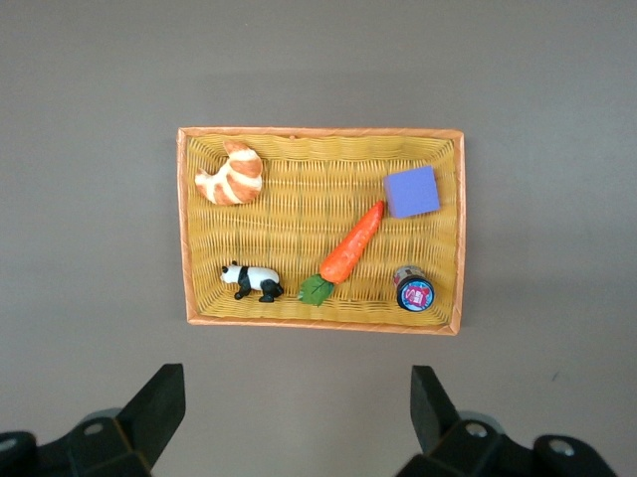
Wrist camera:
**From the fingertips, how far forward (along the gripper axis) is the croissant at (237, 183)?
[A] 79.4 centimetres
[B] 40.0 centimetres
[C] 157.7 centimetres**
[B] 40.0 centimetres

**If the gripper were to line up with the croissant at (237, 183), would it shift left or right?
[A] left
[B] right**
[A] left

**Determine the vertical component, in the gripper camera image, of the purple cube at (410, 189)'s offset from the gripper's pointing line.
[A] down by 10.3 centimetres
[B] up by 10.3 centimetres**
[B] up by 10.3 centimetres

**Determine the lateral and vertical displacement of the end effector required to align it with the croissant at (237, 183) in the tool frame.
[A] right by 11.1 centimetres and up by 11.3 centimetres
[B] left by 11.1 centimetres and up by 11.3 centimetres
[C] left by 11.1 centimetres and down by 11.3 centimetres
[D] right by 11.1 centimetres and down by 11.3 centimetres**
[B] left by 11.1 centimetres and up by 11.3 centimetres

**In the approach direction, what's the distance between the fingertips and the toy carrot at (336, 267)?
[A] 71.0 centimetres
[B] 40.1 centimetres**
[B] 40.1 centimetres

